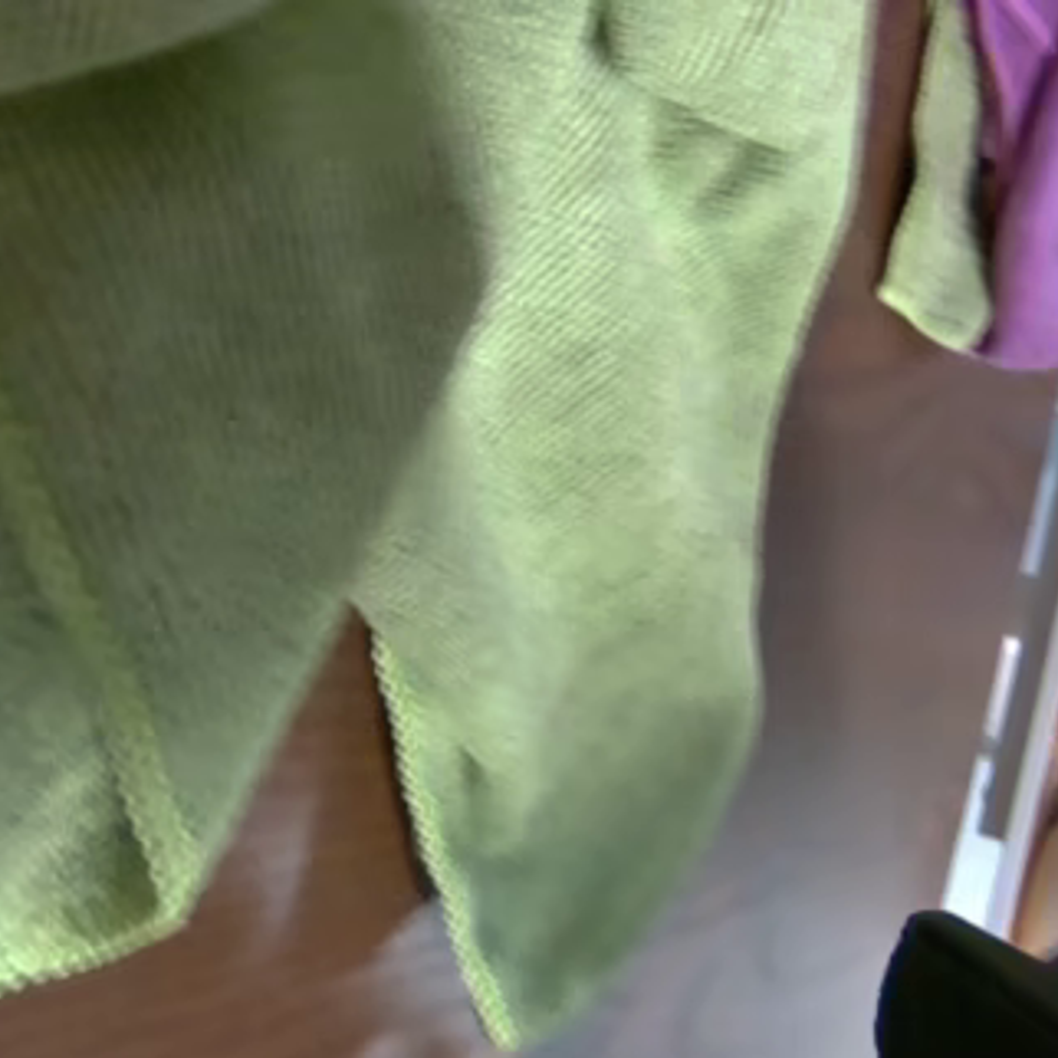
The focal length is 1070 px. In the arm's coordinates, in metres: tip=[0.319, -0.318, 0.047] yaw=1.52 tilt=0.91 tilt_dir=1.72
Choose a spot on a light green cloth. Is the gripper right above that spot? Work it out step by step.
Light green cloth: at (938, 290)
Spot straight below the gripper: (66, 818)
Gap right in the picture ≈ 0.377 m
Gap up in the picture ≈ 0.054 m
Picture right, in the arm's axes = (cos(yaw), sin(yaw)) = (cos(1.52), sin(1.52)) = (0.051, 0.999)
Picture up, in the arm's axes = (-sin(yaw), cos(yaw)) = (-0.999, 0.051)
Move = gap right × picture right + gap up × picture up = 0.377 × (0.051, 0.999) + 0.054 × (-0.999, 0.051) = (-0.035, 0.379) m
Target = tip + move = (0.319, -0.318) + (-0.035, 0.379) = (0.284, 0.061) m
Distance to move = √((-0.035)² + 0.379²) = 0.381 m
Lined up (within 0.02 m)? 0.381 ≥ 0.02, so no
